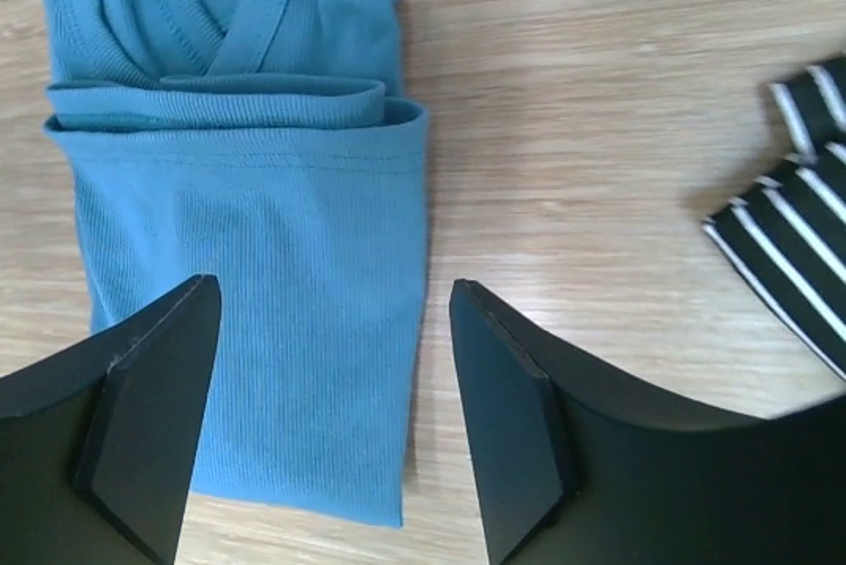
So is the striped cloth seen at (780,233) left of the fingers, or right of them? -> Pretty sure it's right.
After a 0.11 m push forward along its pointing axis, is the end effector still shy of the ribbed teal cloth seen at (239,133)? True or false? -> false
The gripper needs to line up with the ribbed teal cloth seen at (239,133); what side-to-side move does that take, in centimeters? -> It comes to 3.1 cm to the left.
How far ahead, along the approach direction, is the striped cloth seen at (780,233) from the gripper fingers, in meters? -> About 0.022 m along the axis.
